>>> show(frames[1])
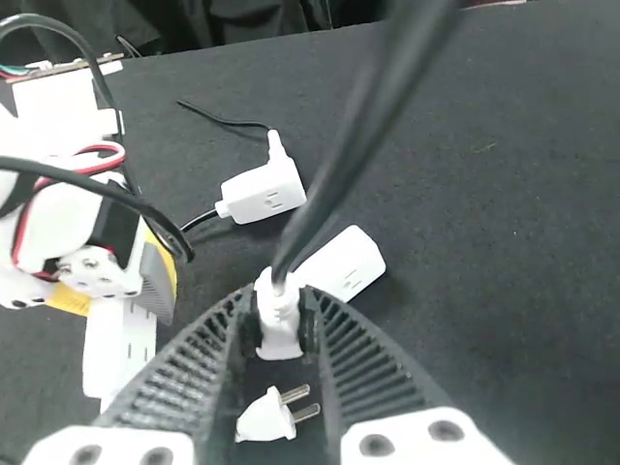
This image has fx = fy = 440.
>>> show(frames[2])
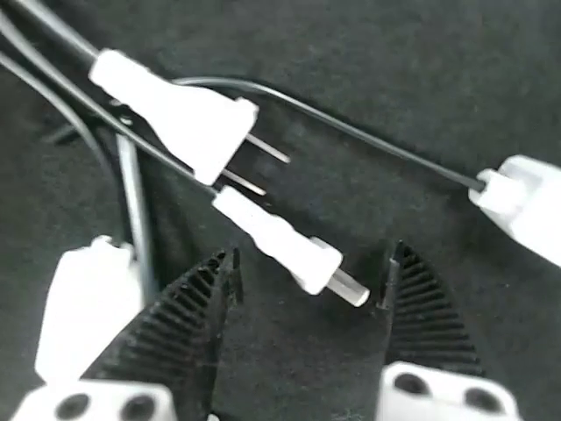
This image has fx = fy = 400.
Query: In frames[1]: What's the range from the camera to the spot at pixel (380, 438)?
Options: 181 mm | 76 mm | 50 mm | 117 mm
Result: 76 mm
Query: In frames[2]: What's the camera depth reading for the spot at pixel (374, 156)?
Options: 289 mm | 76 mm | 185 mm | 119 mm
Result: 119 mm
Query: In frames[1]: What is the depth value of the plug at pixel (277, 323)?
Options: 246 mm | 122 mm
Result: 122 mm
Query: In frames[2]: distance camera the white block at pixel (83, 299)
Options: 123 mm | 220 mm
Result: 123 mm
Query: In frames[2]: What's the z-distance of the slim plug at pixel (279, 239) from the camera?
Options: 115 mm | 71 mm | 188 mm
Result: 115 mm
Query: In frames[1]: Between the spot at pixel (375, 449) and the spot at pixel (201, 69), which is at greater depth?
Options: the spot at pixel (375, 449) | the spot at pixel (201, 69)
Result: the spot at pixel (201, 69)
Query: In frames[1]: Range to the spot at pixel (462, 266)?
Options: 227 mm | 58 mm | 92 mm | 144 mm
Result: 227 mm
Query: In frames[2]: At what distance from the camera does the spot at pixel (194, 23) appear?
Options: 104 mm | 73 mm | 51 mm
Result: 104 mm
